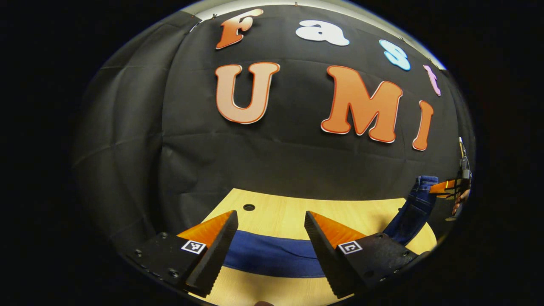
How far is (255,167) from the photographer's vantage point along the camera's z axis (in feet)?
2.03

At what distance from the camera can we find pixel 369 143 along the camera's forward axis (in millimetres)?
480

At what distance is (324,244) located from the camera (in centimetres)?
7.3

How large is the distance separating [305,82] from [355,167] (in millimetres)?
470

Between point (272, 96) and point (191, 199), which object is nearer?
point (272, 96)

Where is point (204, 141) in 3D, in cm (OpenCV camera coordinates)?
(-30.6, -7.4, 56.9)

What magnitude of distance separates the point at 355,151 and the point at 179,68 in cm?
93.3

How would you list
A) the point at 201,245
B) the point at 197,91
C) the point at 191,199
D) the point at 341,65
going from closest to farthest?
the point at 201,245, the point at 341,65, the point at 197,91, the point at 191,199

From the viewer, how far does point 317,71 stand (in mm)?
407

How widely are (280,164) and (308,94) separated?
35.7 centimetres

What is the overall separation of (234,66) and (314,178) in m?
0.67

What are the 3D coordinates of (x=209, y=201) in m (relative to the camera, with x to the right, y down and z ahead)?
(-0.370, 0.313, 0.710)

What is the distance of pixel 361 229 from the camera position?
0.42 m

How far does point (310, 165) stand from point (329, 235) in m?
0.51

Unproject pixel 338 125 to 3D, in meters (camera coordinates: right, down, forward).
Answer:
(0.261, -0.131, 0.467)

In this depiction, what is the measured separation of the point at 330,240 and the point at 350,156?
54.7 centimetres

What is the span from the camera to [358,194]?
0.62 meters

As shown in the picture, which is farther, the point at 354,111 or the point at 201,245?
the point at 354,111

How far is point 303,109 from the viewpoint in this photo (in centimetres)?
48.0

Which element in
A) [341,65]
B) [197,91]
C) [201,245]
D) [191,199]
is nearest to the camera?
[201,245]

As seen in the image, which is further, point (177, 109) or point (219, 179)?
point (219, 179)

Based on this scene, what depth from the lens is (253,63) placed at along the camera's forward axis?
0.43m

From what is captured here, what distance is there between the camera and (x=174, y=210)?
604 millimetres
